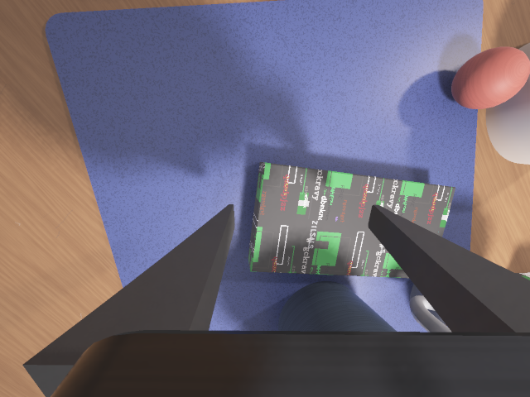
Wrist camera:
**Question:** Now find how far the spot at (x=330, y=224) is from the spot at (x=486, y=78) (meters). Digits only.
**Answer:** 0.14

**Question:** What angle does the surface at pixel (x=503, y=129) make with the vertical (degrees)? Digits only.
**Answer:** 4

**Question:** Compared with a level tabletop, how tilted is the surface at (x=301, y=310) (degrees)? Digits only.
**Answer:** 85

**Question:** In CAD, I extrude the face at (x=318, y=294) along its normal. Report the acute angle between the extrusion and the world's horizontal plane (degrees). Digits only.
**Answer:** 5

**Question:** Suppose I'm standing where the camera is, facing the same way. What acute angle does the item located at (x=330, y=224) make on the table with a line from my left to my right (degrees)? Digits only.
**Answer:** 7

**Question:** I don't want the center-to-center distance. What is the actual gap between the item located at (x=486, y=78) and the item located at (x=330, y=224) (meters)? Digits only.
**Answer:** 0.06

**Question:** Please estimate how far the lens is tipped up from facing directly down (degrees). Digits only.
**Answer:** 14

